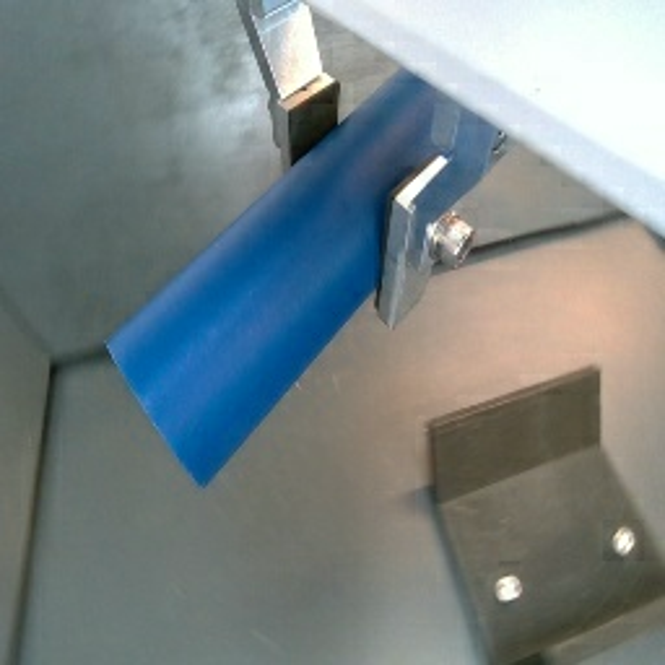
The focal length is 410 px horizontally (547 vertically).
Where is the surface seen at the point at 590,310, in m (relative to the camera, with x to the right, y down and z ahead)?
(0.219, -0.015, 0.332)

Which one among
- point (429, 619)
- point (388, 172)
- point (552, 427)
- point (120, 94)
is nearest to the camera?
point (388, 172)

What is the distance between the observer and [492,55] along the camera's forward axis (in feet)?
0.219

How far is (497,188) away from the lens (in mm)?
353

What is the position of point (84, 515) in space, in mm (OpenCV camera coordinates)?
(-154, 87, 259)

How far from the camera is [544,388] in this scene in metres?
0.257

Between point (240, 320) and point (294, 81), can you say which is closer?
point (240, 320)

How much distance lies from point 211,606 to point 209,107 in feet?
0.845

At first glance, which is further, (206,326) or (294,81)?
(294,81)

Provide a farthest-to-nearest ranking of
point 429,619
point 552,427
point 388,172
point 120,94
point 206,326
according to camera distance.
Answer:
point 120,94, point 552,427, point 429,619, point 388,172, point 206,326

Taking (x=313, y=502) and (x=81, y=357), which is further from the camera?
(x=81, y=357)

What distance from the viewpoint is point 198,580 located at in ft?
0.790

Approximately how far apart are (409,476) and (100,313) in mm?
244

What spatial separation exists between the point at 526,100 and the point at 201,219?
0.280 m

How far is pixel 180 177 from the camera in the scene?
306mm

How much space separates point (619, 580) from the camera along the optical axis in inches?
9.11

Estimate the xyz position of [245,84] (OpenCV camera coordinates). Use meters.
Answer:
(-0.060, -0.143, 0.308)

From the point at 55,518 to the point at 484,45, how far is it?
0.302m

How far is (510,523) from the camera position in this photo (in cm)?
24.7

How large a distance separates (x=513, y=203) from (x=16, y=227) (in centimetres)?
39.5

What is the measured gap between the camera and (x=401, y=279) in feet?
0.405

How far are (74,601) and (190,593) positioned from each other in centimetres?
6.8

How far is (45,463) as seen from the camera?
27.5 centimetres
